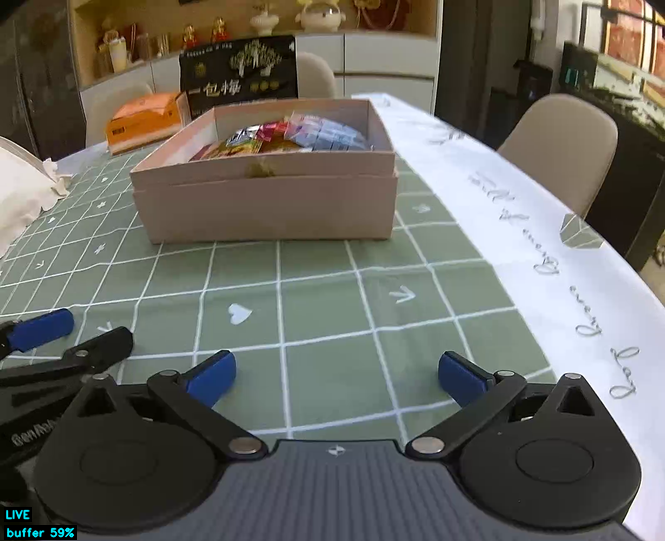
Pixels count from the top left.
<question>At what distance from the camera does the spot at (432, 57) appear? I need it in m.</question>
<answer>1.059 meters</answer>
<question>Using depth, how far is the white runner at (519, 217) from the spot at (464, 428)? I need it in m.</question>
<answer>0.253 meters</answer>
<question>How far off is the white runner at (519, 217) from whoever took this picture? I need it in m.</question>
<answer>0.249 meters</answer>
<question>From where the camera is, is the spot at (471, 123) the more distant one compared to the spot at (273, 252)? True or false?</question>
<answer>true</answer>
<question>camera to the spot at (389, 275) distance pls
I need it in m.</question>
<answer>0.196 meters</answer>
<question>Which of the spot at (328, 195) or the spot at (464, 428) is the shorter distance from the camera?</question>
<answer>the spot at (464, 428)</answer>
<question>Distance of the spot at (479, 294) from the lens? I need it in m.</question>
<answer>0.184 meters</answer>
